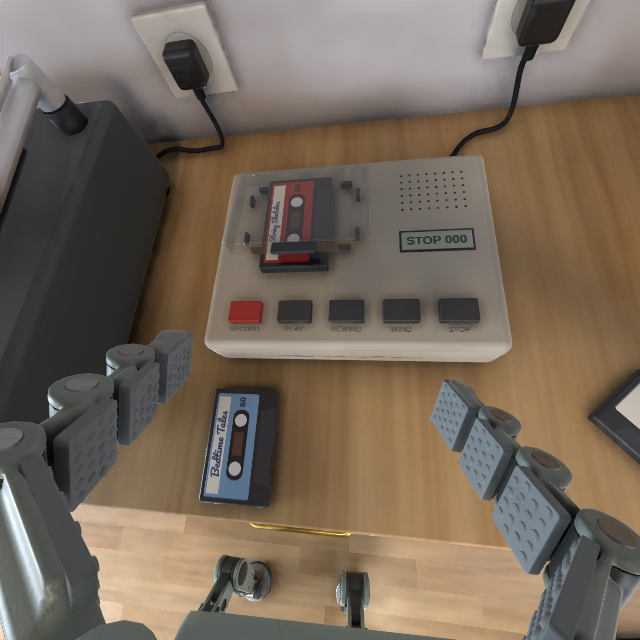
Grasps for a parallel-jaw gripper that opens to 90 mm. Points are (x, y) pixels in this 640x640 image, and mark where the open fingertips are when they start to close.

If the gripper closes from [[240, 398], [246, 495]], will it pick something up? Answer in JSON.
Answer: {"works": false, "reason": "too_narrow"}

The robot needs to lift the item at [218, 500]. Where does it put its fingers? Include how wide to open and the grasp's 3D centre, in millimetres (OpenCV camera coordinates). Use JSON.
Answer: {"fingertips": [[201, 441], [287, 447]], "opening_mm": 86, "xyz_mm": [-73, 118, 297]}

